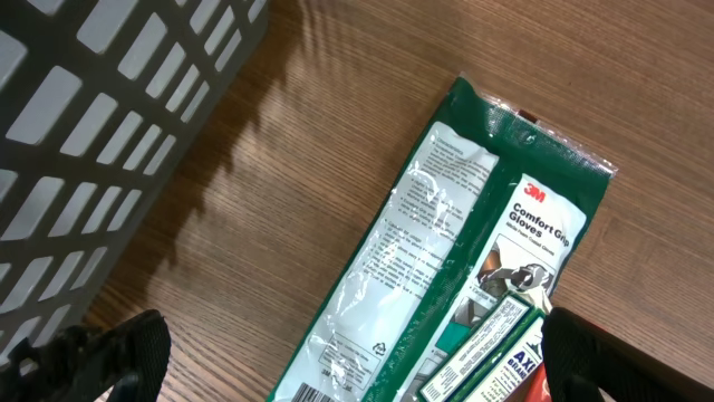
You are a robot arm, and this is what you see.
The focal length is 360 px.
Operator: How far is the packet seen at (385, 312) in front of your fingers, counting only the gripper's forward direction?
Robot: Approximately 10.6 centimeters.
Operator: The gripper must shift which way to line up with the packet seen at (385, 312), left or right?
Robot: Right.
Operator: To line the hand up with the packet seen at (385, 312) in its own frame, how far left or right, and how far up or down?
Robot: Right: 1.8 centimeters, down: 9.3 centimeters.
